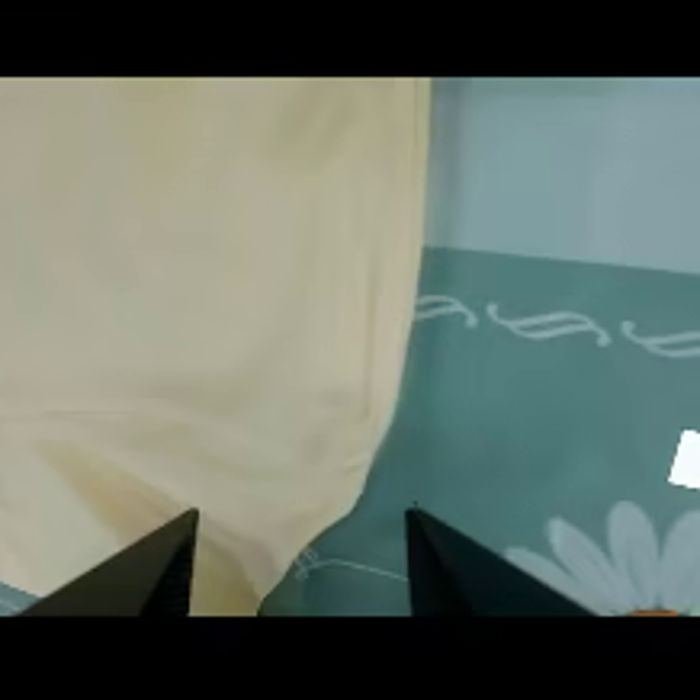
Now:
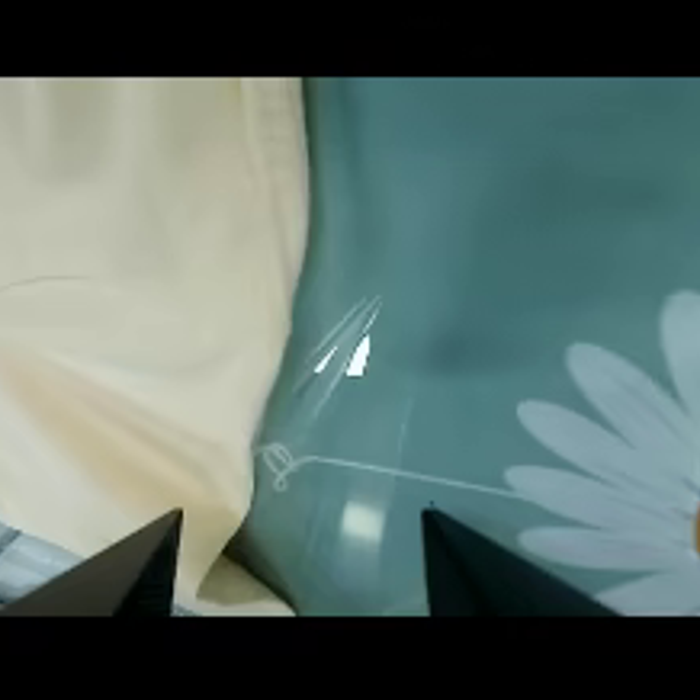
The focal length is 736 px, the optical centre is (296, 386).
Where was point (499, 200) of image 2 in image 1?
[515, 411]
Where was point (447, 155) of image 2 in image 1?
[485, 379]
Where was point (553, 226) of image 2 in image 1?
[548, 431]
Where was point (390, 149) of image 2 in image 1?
[446, 368]
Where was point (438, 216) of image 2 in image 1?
[471, 412]
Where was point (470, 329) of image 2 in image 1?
[480, 481]
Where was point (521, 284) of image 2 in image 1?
[520, 459]
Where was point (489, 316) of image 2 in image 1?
[495, 475]
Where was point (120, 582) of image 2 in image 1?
on the gripper
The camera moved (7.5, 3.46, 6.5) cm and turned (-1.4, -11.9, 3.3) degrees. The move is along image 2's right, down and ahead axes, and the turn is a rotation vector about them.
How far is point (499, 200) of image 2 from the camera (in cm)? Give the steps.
In image 1: (515, 411)
Lens distortion: small
With the camera's turn undone = (515, 411) rotated by (1.4, 11.9, -3.3) degrees = (696, 376)
Parallax in x = 696 − 499 = 197 px
Pixels from centre = 696 − 296 = 400 px
Depth = (focal length × move right − pixels from centre × move ahead) ÷ parallax = (736 × 7.5 − 400 × 6.5) ÷ 197 = (5520 − 2600) ÷ 197 = 2920 ÷ 197 = 14.8 cm
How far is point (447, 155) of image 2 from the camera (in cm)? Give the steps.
In image 1: (485, 379)
Lens distortion: small
With the camera's turn undone = (485, 379) rotated by (1.4, 11.9, -3.3) degrees = (659, 343)
Parallax in x = 659 − 447 = 212 px
Pixels from centre = 659 − 296 = 363 px
Depth = (focal length × move right − pixels from centre × move ahead) ÷ parallax = (736 × 7.5 − 363 × 6.5) ÷ 212 = (5520 − 2359.5) ÷ 212 = 3160.5 ÷ 212 = 14.9 cm
